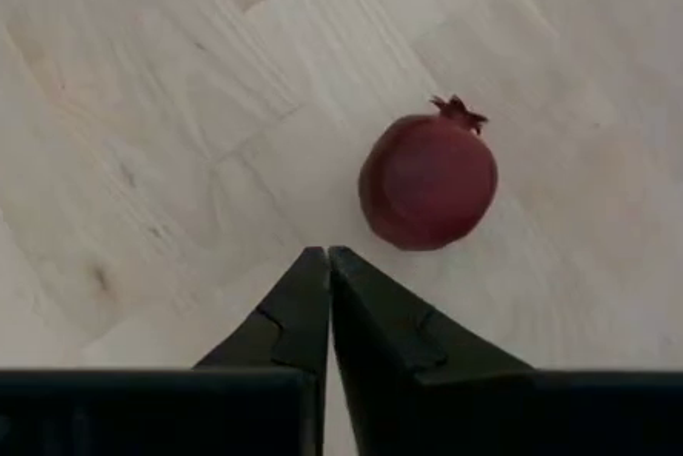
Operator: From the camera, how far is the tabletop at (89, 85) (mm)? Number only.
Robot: 216
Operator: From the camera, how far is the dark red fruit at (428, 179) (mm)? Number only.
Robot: 153
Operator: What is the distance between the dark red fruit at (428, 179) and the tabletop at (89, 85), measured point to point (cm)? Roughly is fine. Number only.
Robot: 15
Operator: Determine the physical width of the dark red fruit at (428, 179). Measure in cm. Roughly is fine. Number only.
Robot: 4
